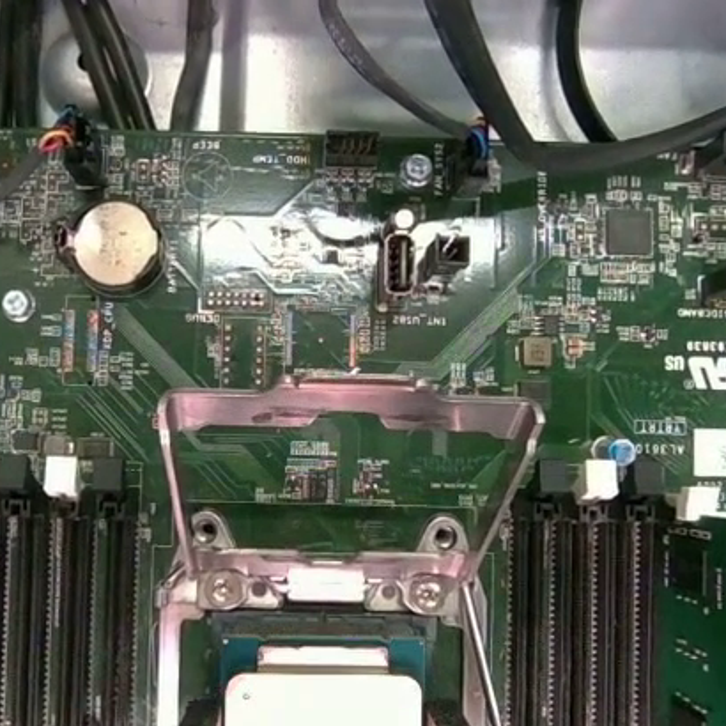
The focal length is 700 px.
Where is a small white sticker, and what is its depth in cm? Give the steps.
Position in the image: (719, 447)
Endpoints: (720, 429), (720, 477)
Apparent size = 477 − 429 = 48 px
Real size ≈ 1.2 cm
Distance from the camera = focal length × real size / apparent size = 700 × 1.2 / 48 = 17.5 cm
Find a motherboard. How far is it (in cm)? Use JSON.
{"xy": [622, 346], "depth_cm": 16.9}
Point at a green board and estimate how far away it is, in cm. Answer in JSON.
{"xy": [590, 266], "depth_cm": 16.9}
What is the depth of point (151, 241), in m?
0.163
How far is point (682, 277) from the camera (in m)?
0.169
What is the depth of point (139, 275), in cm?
16.2
